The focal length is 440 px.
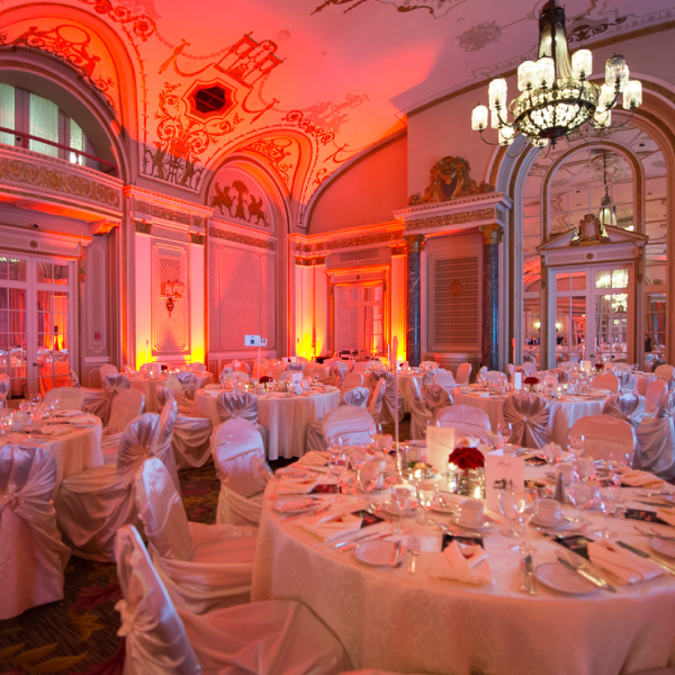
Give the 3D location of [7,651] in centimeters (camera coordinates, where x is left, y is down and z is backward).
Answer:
(156, 149, -209)

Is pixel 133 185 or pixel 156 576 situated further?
pixel 133 185

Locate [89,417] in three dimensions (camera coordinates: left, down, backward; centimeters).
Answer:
(198, 64, -354)

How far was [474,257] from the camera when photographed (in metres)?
9.48

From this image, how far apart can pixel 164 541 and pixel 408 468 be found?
111 cm

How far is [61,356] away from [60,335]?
349 mm

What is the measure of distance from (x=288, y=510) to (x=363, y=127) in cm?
1064

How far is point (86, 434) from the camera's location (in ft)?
10.2

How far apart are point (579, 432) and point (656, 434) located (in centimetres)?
274

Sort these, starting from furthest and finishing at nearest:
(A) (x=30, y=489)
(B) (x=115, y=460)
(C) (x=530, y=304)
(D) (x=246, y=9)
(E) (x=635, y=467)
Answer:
(C) (x=530, y=304), (D) (x=246, y=9), (E) (x=635, y=467), (B) (x=115, y=460), (A) (x=30, y=489)

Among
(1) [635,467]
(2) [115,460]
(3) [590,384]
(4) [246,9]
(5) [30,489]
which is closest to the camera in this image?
(5) [30,489]

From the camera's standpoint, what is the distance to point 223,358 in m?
10.6

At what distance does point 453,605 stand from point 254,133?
34.4ft

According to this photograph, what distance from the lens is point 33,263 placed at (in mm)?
7297

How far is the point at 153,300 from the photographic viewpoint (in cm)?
874

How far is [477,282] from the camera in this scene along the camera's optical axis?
940 cm

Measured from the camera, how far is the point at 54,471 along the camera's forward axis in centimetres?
254

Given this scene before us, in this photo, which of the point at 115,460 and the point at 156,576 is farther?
the point at 115,460

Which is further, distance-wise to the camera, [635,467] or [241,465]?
[635,467]

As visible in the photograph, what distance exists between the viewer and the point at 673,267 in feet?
25.9

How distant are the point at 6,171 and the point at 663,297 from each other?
12.3m

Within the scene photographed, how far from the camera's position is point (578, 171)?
35.7ft

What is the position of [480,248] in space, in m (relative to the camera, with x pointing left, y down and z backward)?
(-3.04, -1.90, -9.39)
